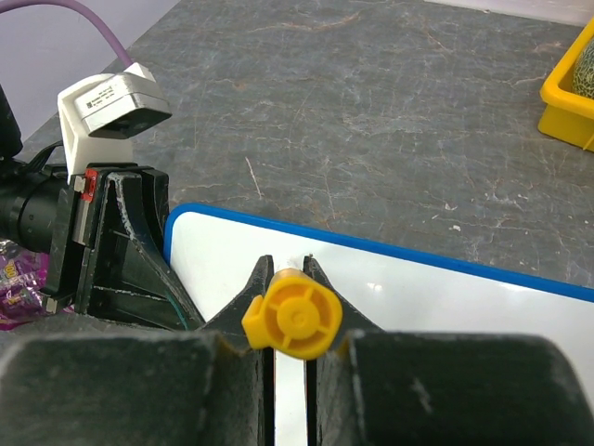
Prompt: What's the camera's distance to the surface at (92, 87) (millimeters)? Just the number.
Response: 215

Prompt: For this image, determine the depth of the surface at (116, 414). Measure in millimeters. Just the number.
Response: 30

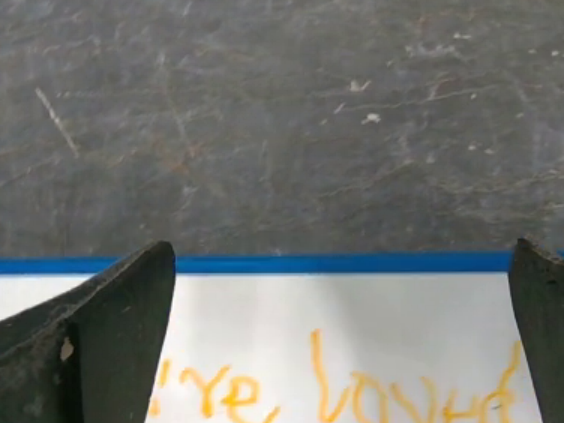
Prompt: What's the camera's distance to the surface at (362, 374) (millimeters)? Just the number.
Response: 219

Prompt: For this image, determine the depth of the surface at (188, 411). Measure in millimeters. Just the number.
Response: 253

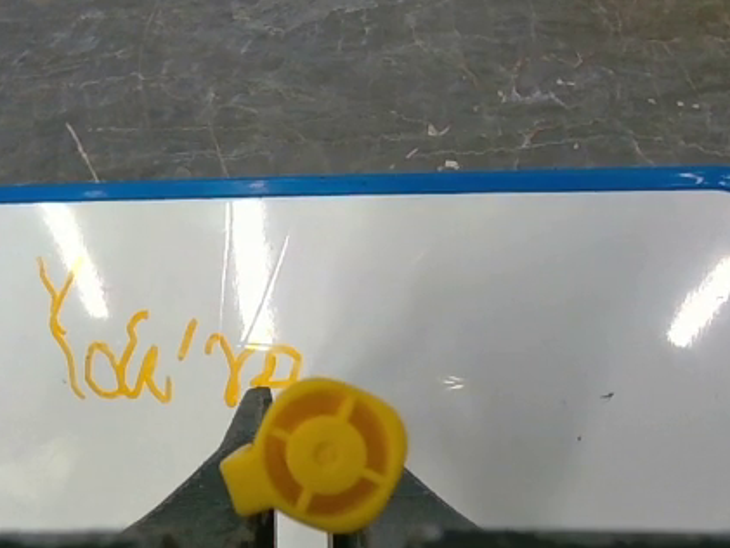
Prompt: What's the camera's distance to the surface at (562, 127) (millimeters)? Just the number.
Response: 370

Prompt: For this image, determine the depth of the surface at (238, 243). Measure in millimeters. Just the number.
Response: 211

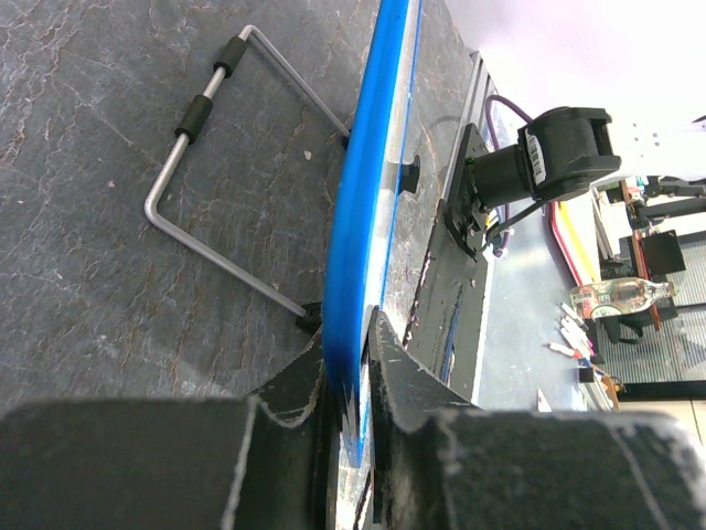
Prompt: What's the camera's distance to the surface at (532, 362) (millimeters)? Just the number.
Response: 585

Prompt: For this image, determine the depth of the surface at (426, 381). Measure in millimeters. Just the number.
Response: 90

